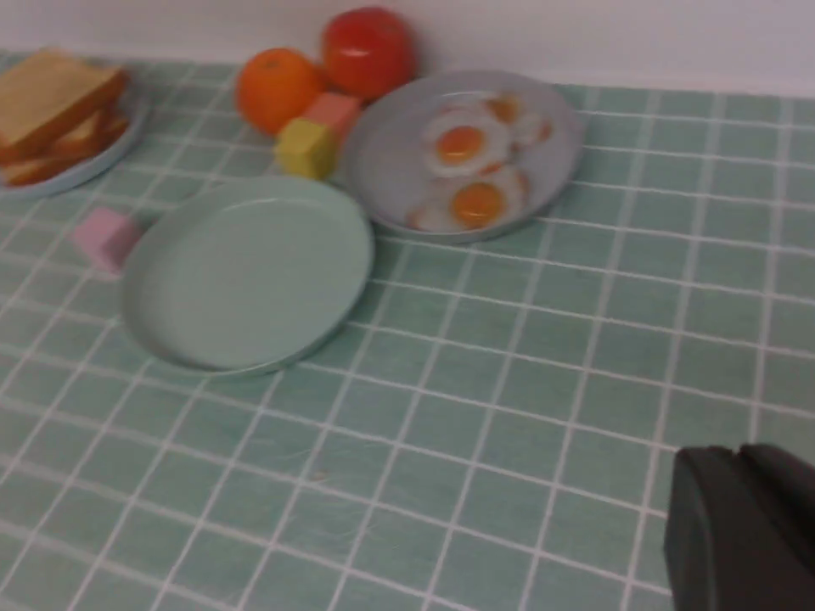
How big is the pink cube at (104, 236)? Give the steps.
Actual size ≈ 4.3 cm
Opposite edges: (81, 223), (130, 252)
Size in the image = √((130 - 81)² + (252 - 223)²) = 57 px
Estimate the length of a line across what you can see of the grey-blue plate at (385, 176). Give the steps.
Actual size ≈ 18.7 cm
Opposite edges: (340, 156), (580, 156)
Size in the image = 580 - 340 = 240 px
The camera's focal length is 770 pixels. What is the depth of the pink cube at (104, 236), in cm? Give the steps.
Depth = focal length × actual size / size in the image = 770 × 4.3 / 57 = 58.1 cm
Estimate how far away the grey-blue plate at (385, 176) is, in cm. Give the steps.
Depth = focal length × actual size / size in the image = 770 × 18.7 / 240 = 60.0 cm
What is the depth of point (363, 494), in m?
0.455
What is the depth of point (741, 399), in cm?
44.8
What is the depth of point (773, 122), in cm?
57.6
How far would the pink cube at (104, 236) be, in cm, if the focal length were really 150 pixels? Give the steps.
Depth = focal length × actual size / size in the image = 150 × 4.3 / 57 = 11.3 cm
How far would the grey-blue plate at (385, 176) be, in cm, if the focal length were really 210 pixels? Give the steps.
Depth = focal length × actual size / size in the image = 210 × 18.7 / 240 = 16.4 cm
